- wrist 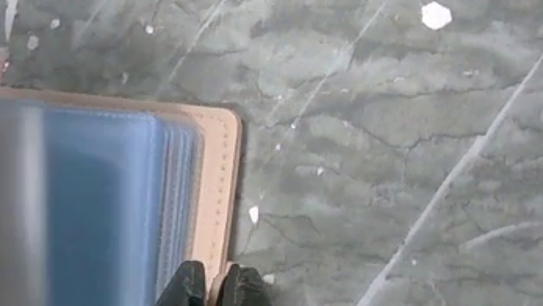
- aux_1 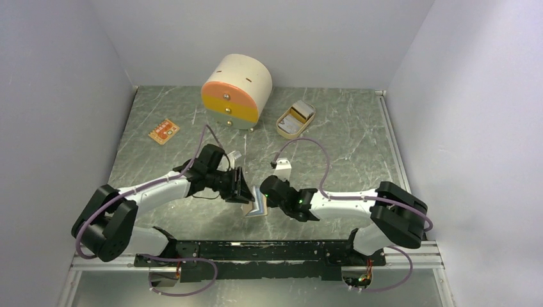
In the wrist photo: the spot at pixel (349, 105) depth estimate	178 millimeters
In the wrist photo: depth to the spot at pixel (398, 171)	175 millimeters
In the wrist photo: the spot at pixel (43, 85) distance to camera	196 millimeters
